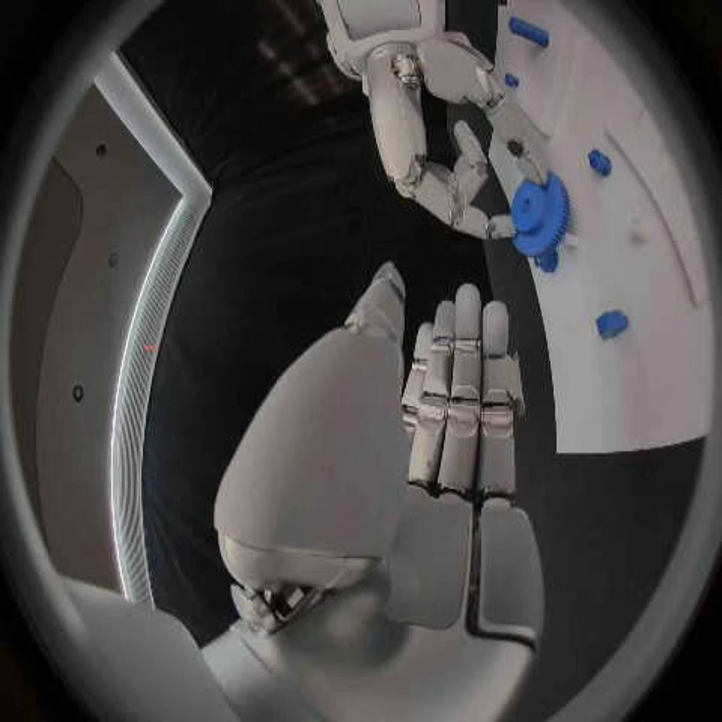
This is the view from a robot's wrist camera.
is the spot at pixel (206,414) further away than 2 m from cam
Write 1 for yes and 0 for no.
0
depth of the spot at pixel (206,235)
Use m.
1.083
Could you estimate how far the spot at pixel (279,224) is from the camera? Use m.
0.872
